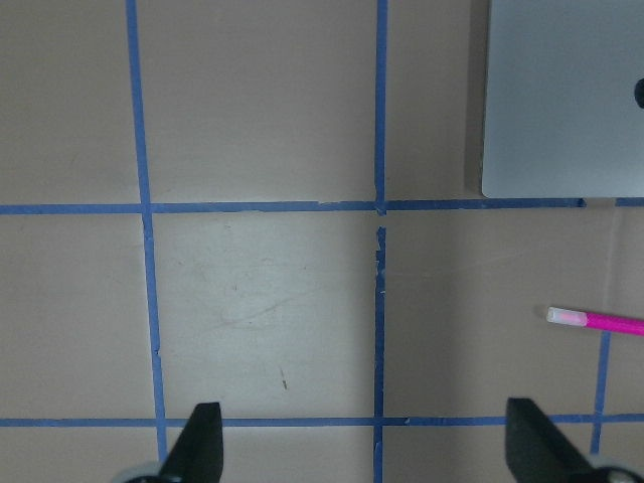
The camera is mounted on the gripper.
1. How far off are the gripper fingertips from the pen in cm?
40.0
